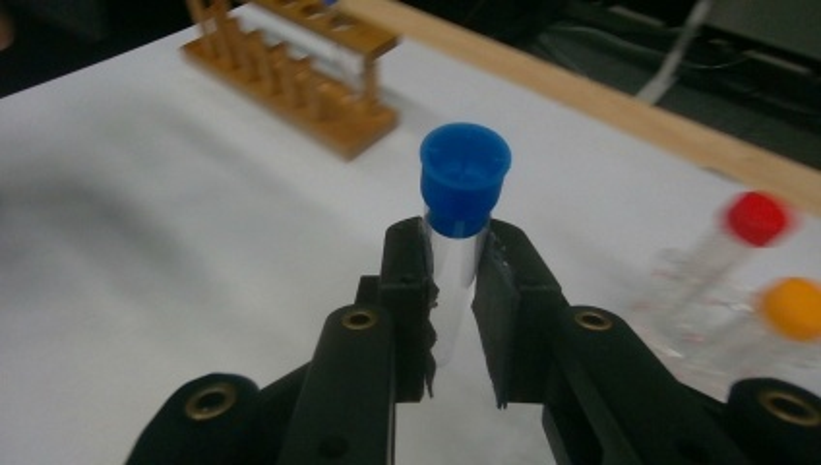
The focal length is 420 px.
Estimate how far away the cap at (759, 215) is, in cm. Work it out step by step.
True span ≈ 2.0 cm
Edge pixels: (738, 237), (775, 200)
Apparent span = √((775 − 738)² + (237 − 200)²) = 52 px
Depth = focal length × true span / apparent span = 420 × 2.0 / 52 = 16.2 cm
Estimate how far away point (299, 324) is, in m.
0.261
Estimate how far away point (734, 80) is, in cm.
156.9
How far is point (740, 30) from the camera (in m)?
1.314
